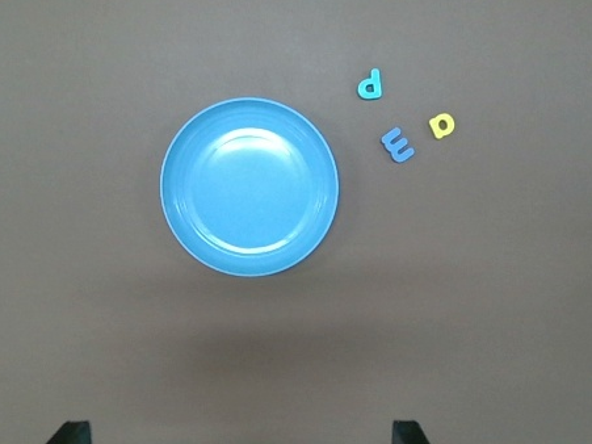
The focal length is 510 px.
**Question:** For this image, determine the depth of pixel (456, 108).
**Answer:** 22.9 inches

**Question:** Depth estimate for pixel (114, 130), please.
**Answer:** 22.7 inches

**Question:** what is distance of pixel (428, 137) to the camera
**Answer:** 23.1 inches

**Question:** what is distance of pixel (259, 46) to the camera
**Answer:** 22.4 inches

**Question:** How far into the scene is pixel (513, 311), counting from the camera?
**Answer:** 24.2 inches

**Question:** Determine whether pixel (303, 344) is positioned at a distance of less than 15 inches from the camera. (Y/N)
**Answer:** N

